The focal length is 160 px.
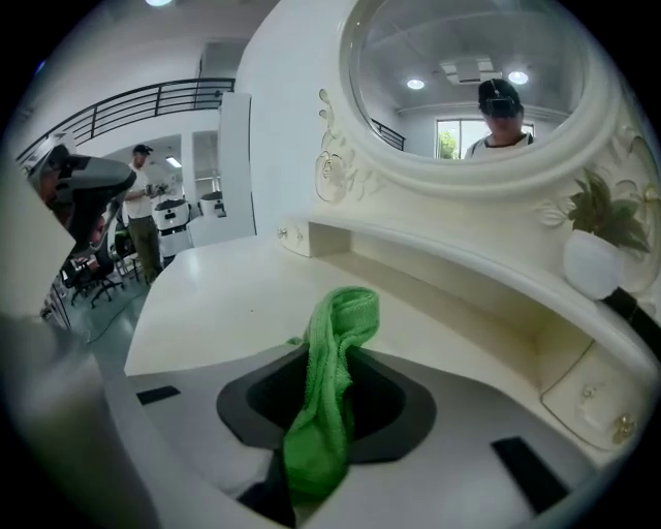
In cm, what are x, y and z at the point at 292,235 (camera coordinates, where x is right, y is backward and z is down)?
(-8.1, -32.3, -6.9)

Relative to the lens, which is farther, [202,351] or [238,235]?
[238,235]

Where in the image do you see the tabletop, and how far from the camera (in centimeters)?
(218, 301), 18.3 centimeters

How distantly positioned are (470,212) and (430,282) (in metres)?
0.120

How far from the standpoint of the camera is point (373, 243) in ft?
1.001

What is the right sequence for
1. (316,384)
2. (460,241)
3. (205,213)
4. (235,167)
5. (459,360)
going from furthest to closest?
(205,213), (235,167), (460,241), (459,360), (316,384)

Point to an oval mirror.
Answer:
(465, 92)

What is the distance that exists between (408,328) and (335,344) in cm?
9.6

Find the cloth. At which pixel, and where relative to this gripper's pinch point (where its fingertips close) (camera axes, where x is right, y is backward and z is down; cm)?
[333,351], offset (0.9, 1.0, 0.3)

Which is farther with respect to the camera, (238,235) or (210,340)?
(238,235)

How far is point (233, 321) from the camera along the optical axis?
15.3 centimetres

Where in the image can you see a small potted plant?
(595, 252)

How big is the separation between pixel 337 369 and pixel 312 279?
6.30 inches

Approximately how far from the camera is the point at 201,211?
1996 mm

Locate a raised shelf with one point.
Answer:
[485, 280]

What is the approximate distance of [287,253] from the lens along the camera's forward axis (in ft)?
1.115

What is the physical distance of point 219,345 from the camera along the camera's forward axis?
0.123 metres

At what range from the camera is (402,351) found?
125mm

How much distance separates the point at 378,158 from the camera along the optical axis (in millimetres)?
230

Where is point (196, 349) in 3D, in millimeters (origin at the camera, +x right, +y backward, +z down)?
(-130, -113, 80)

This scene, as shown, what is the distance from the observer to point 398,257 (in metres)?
0.267

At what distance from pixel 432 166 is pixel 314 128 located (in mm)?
363
